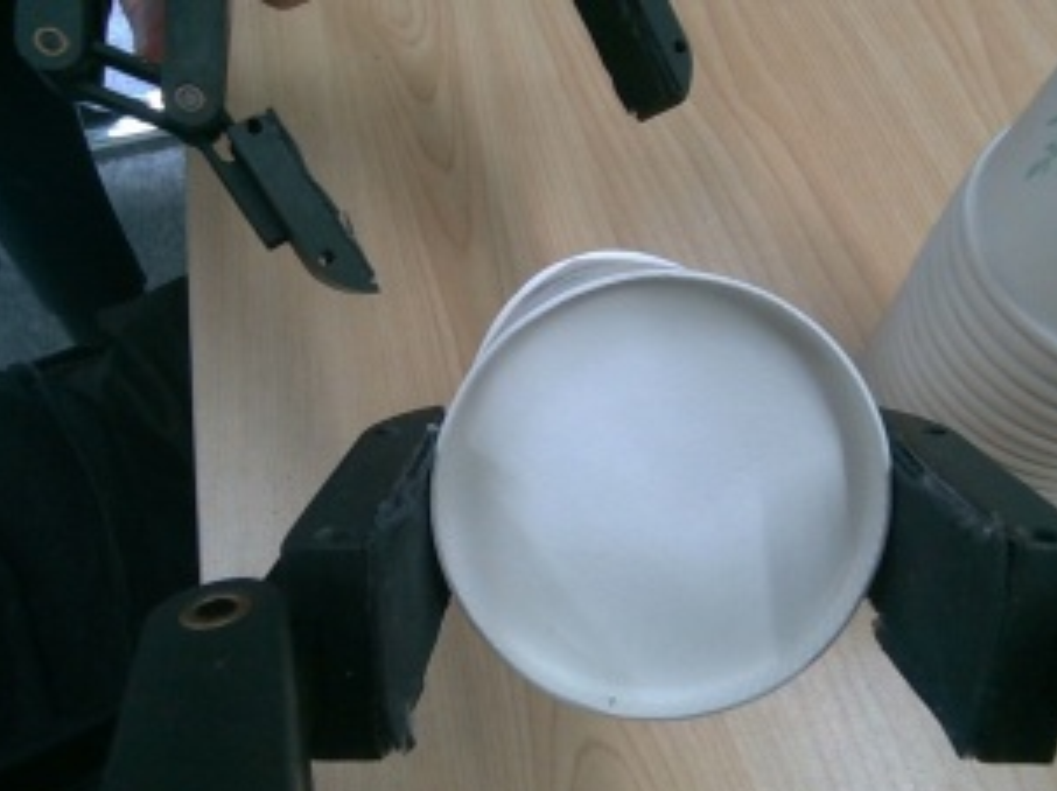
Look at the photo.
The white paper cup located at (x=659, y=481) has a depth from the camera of 9 cm.
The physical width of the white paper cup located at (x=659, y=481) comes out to 5 cm.
